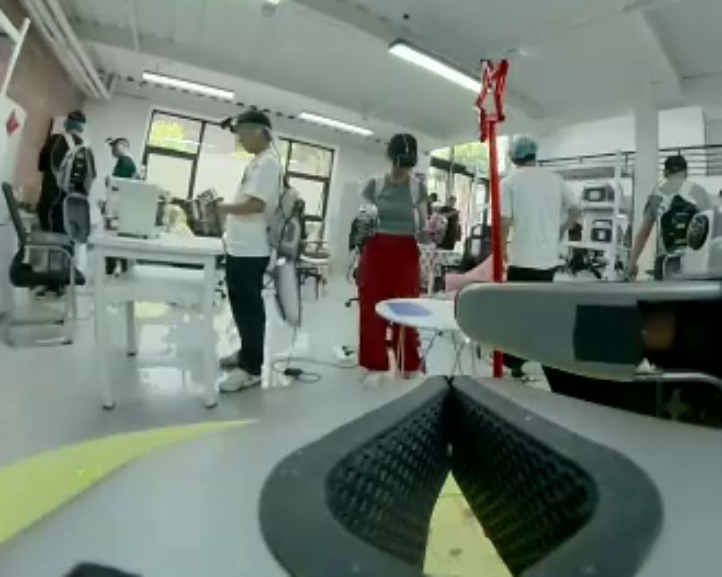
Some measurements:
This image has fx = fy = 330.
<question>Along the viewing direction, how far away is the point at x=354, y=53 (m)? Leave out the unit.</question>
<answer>3.28</answer>
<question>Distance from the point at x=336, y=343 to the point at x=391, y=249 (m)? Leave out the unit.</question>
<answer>1.38</answer>
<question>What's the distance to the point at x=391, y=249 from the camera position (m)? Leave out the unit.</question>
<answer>1.99</answer>
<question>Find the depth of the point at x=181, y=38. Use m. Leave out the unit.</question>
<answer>3.27</answer>
